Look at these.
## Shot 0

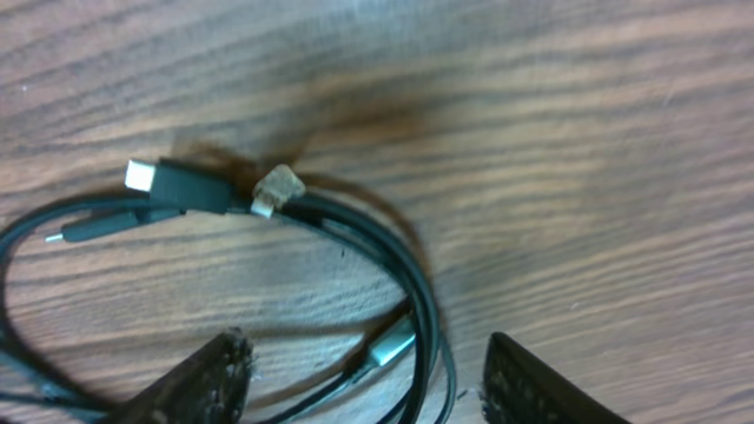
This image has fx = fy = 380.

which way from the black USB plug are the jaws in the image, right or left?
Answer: right
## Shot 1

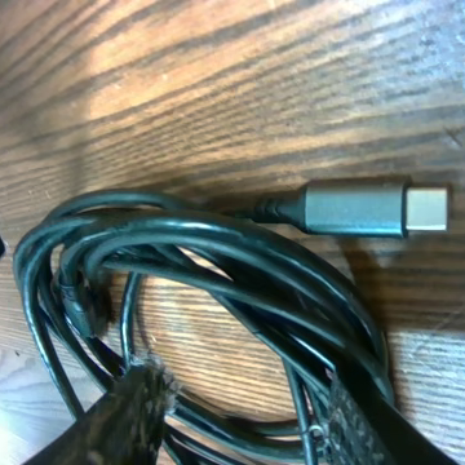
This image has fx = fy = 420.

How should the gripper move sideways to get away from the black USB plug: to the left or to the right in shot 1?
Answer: left
